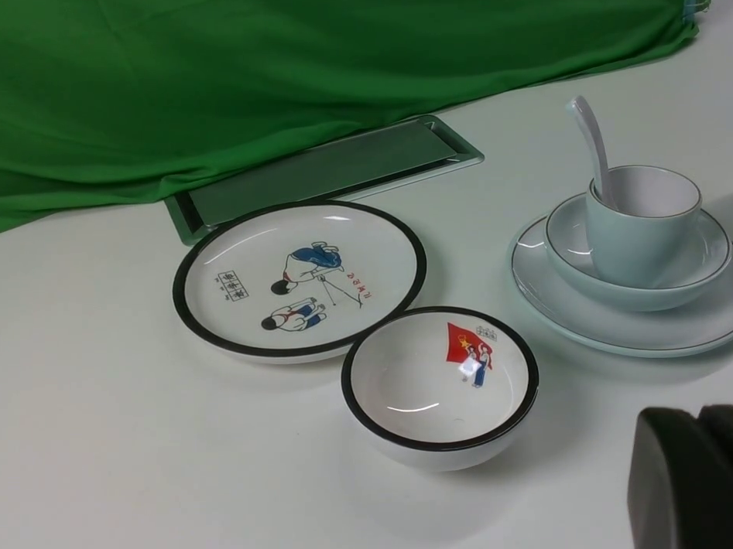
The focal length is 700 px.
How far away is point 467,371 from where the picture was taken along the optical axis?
0.45 m

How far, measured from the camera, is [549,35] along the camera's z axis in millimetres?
805

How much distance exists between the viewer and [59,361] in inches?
20.62

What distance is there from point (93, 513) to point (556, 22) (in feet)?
2.26

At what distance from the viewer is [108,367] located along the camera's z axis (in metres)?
0.51

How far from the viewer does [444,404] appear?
0.44 meters

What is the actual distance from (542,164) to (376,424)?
0.40 meters

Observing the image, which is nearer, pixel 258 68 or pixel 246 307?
pixel 246 307

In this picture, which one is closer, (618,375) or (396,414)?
(396,414)

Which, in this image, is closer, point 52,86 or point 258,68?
point 52,86

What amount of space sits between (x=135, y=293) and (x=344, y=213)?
18.2 centimetres

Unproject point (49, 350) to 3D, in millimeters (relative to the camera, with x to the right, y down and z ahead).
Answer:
(-232, 56, 534)

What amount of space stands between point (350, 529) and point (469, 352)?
132mm

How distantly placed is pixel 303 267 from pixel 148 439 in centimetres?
18.3

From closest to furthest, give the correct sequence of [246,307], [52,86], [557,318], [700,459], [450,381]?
[700,459] < [450,381] < [557,318] < [246,307] < [52,86]

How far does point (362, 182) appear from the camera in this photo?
2.220ft

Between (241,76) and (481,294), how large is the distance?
328 mm

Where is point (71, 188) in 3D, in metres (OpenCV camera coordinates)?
(-0.273, -0.080, 0.676)

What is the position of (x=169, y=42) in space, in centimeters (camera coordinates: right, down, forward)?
(-17.6, -20.9, 64.6)

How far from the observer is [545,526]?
382mm

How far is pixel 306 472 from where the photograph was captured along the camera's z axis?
42.7cm

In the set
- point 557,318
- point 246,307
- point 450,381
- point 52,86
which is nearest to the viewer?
point 450,381

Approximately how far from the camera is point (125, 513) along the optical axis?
0.42m
